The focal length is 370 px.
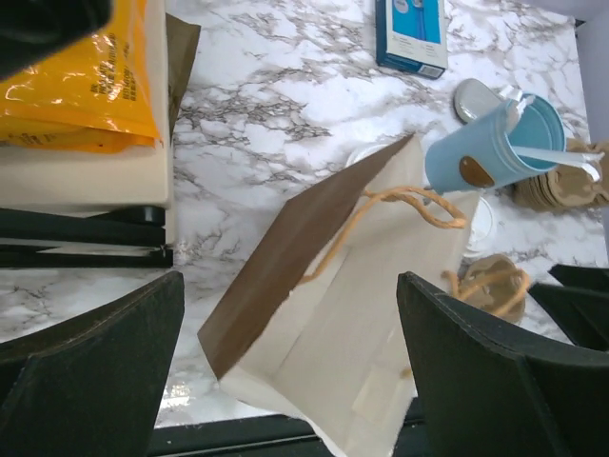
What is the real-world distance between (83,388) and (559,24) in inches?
39.14

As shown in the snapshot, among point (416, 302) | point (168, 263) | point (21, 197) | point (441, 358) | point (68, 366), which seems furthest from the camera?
point (168, 263)

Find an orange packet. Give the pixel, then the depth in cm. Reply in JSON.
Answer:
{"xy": [76, 76], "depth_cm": 18.2}

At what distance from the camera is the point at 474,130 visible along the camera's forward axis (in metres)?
0.50

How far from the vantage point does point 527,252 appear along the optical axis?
0.63 meters

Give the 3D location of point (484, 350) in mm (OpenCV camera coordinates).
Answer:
(37, 25, 77)

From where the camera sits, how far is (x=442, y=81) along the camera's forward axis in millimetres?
631

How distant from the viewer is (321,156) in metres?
0.54

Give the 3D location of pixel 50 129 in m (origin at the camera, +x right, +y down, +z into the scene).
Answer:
(-0.126, -0.051, 0.182)

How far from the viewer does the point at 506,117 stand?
445 millimetres

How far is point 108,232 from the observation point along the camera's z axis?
20.5 cm

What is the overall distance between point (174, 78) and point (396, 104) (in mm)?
338

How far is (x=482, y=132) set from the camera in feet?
1.57

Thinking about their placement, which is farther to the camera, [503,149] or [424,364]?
[503,149]

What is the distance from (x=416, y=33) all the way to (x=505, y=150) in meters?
0.27

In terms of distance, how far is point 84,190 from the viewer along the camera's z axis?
0.22m

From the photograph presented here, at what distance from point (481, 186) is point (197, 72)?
421mm

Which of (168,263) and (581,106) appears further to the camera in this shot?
(581,106)

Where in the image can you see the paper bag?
[324,313]

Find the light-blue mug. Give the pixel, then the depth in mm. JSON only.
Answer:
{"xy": [495, 143], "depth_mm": 460}
